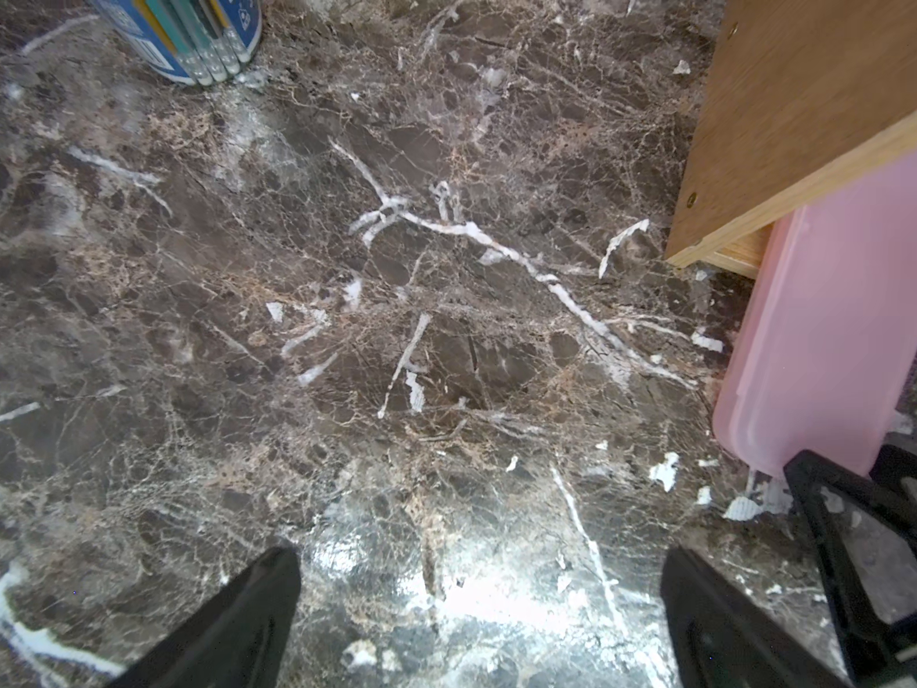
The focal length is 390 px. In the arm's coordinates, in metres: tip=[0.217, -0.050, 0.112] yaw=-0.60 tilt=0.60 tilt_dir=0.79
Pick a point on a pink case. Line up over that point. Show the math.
Pink case: pixel (860, 255)
Where the gripper would land: (454, 480)
Error right in the image: about 0.179 m
Error up in the image: about 0.097 m
Image right, in the arm's axes = (cos(yaw), sin(yaw)) = (cos(-0.60), sin(-0.60)) = (0.825, -0.565)
Image up, in the arm's axes = (-sin(yaw), cos(yaw)) = (0.565, 0.825)
Move = error right * image right + error up * image up = 0.179 * (0.825, -0.565) + 0.097 * (0.565, 0.825) = (0.202, -0.021) m
Goal = tip + move = (0.217, -0.050) + (0.202, -0.021) = (0.419, -0.071) m
Length of the move = sqrt(0.202^2 + (-0.021)^2) = 0.203 m
Already lined up (within 0.02 m)? 0.203 >= 0.02, so no
